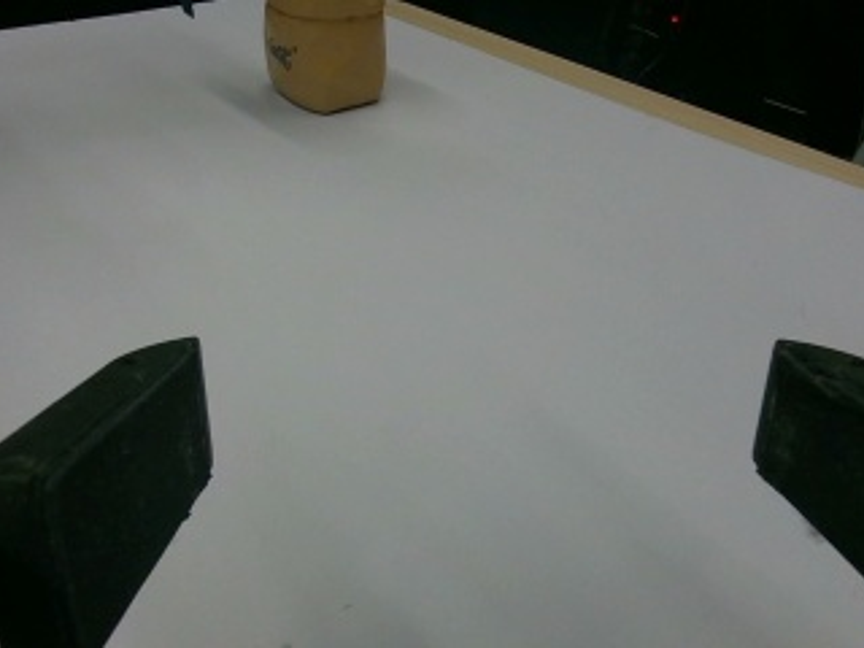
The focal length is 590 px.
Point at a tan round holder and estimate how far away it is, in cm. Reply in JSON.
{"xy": [322, 33], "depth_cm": 34.3}
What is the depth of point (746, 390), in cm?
21.8
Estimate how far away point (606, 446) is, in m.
0.195
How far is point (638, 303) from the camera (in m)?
0.252
